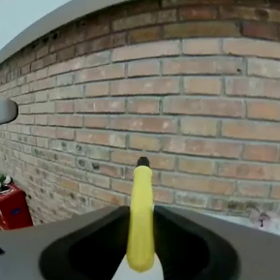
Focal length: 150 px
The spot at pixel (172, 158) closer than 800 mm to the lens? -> yes
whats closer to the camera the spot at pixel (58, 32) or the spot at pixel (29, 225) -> the spot at pixel (58, 32)
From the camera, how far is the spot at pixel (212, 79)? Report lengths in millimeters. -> ~360 mm
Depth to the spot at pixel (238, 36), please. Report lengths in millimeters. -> ~307 mm
